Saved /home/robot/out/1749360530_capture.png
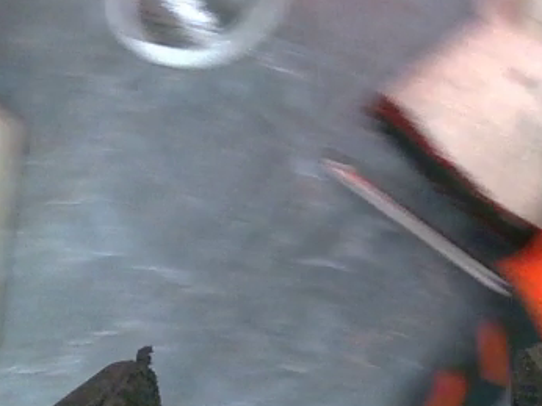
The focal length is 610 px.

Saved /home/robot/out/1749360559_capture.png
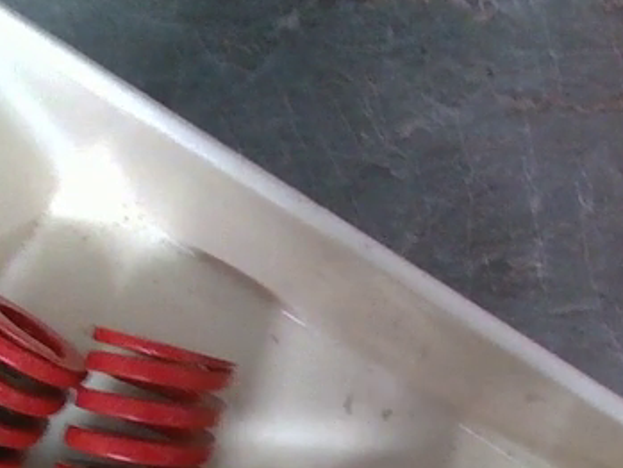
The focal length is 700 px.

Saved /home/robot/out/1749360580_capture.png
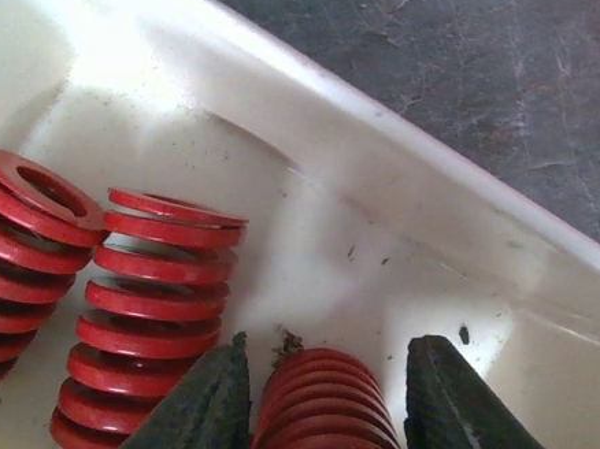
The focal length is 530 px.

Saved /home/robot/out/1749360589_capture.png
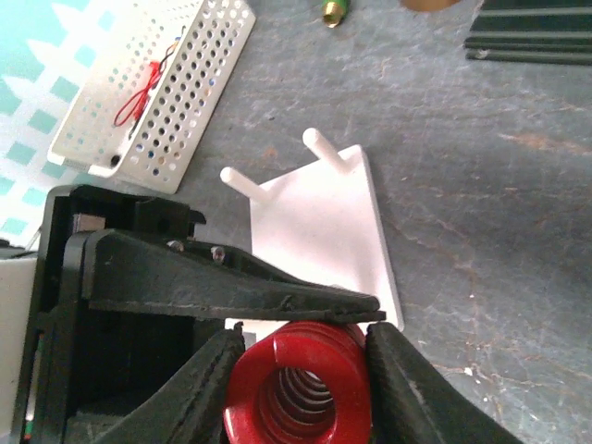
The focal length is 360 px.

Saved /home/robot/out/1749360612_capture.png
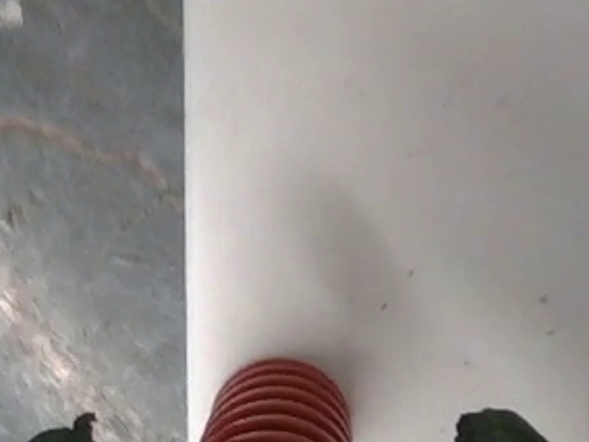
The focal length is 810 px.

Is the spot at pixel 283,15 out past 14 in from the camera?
no
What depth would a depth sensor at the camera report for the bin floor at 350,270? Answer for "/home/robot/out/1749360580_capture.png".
approximately 5.3 in
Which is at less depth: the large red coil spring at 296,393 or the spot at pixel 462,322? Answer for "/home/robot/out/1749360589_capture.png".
the large red coil spring at 296,393
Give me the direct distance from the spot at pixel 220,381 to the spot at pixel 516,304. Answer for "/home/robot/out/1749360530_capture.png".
approximately 3.6 in
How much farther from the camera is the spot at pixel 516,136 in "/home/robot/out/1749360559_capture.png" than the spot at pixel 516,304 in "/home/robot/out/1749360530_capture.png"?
1.5 in
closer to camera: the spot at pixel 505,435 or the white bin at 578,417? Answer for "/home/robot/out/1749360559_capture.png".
the white bin at 578,417
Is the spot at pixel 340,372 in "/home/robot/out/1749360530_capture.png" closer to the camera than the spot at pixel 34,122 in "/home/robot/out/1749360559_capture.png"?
no
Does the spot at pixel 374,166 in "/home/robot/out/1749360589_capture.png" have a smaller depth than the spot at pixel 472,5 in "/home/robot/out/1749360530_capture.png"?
no
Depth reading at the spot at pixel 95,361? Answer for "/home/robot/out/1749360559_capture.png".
approximately 5.1 in
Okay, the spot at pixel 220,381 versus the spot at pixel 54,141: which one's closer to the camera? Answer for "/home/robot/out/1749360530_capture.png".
the spot at pixel 220,381
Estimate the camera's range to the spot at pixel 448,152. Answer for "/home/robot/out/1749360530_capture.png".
approximately 6.6 in
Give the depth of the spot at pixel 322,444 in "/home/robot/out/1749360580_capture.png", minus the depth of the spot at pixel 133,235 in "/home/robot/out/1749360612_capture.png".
-4.1 in
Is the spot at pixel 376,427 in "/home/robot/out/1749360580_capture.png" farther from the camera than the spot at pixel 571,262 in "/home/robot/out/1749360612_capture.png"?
no
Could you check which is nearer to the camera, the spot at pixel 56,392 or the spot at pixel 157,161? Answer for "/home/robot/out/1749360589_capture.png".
the spot at pixel 56,392
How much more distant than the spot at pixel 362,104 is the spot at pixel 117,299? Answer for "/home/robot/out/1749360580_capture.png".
approximately 1.6 in
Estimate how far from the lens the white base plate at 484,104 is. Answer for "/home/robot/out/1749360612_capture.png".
approximately 6.7 in
